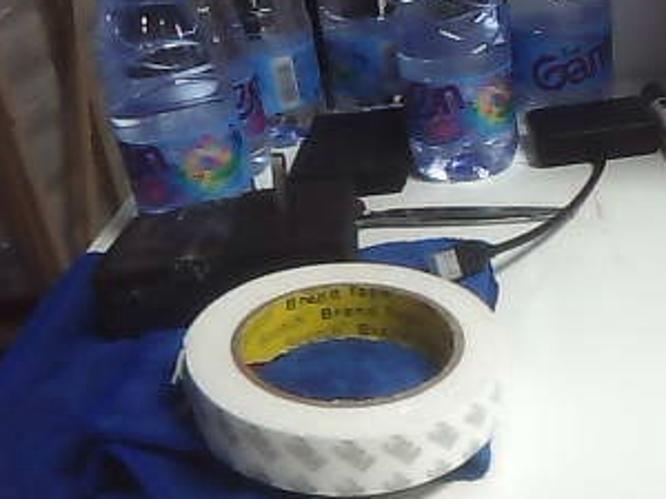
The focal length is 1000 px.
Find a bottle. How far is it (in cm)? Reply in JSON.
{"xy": [163, 80], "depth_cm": 51.4}
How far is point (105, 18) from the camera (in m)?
0.508
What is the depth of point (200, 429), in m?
0.351
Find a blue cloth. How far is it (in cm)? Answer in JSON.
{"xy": [74, 460], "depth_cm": 37.2}
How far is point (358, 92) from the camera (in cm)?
65.8
